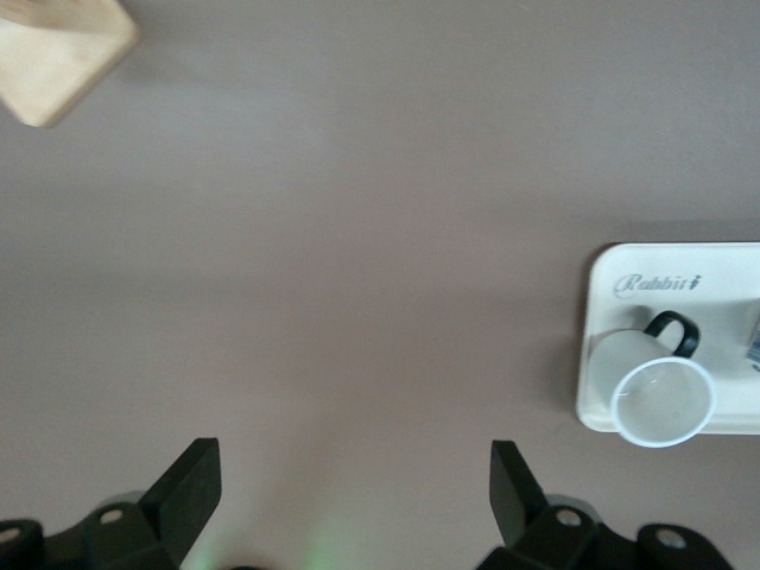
I need to know whether the cup is narrow enough for fingers that open to 4 centimetres. Is it? Answer yes or no. -> No.
If the camera stays put, does the cup need to go right or left to end up horizontally centred? -> Left.
For reaching the tray at (708,282), does the cup go up or down in the picture? -> Up.
Horizontal centring check: should the tray at (708,282) move left or right, with the camera held still? -> Left.
